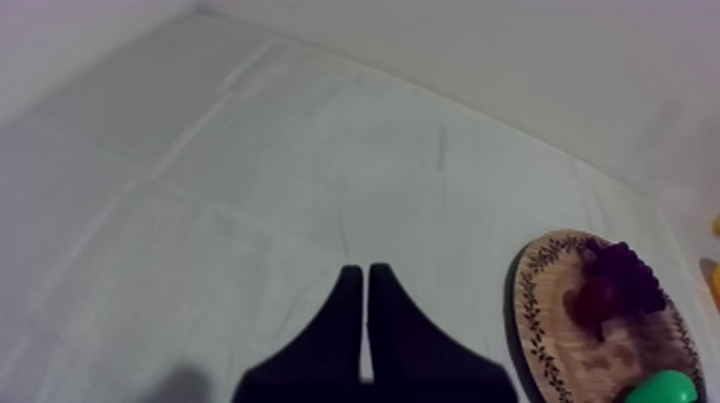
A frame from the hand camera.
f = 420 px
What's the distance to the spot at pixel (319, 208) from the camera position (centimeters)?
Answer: Close to 40.3 centimeters.
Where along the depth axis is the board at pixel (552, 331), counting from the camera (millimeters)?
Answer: Its depth is about 347 millimeters.
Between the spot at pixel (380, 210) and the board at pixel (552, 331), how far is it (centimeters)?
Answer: My estimate is 20.9 centimeters.
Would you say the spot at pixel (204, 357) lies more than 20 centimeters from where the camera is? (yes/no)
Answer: Yes
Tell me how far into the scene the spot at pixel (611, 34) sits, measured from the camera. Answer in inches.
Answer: Roughly 20.1 inches from the viewpoint.
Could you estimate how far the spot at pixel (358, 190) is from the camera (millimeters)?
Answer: 435 millimeters.
